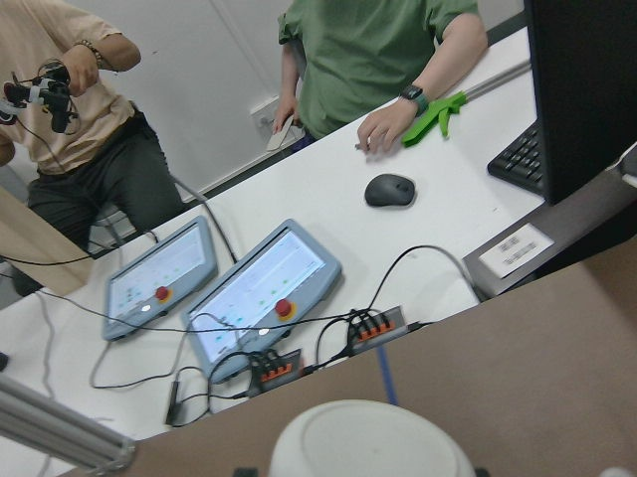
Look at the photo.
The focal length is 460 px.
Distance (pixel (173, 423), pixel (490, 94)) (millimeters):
868
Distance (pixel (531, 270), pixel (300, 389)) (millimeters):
328
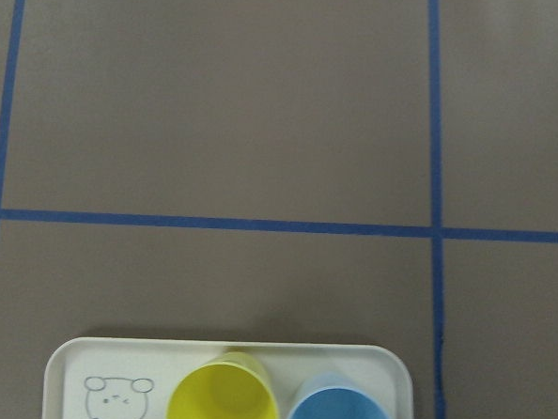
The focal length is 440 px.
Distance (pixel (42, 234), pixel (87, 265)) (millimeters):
51
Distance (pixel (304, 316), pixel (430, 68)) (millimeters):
255
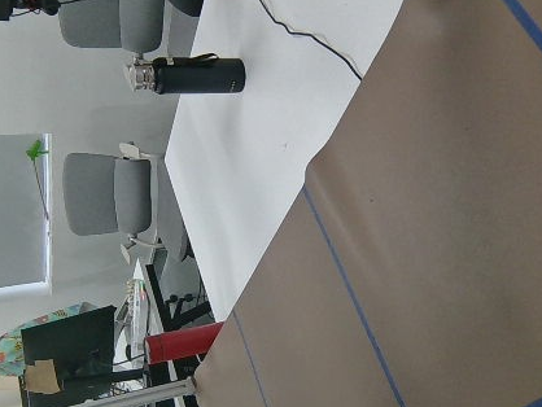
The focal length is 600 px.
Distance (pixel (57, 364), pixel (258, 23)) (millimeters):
1517
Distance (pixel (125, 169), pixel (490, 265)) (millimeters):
2596
